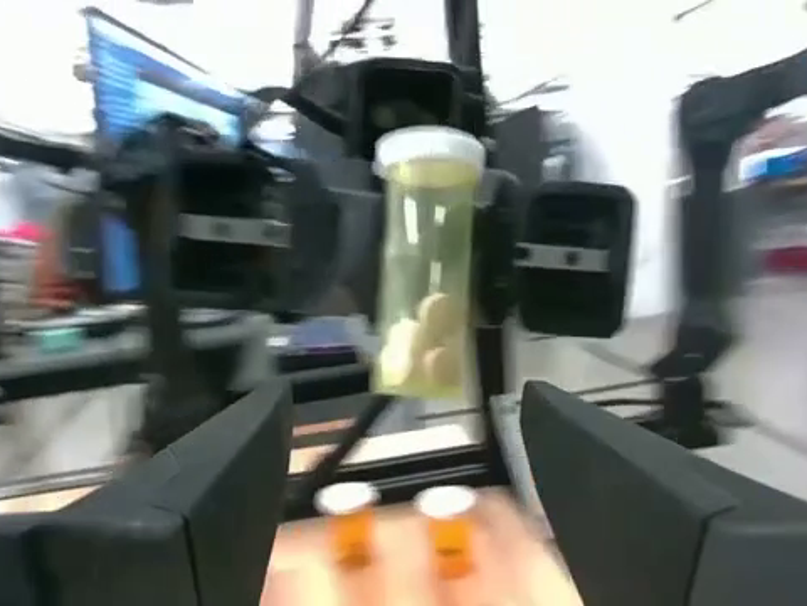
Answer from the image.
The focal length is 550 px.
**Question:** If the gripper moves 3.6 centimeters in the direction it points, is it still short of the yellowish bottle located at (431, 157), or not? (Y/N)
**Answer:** Y

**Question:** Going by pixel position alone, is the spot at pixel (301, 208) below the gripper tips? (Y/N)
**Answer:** N

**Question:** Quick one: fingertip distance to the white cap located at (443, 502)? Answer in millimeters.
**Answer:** 412

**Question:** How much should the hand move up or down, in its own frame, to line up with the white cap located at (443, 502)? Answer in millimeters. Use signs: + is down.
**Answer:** 274

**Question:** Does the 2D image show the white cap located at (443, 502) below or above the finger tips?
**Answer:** below

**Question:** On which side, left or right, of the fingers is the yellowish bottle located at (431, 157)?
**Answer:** right

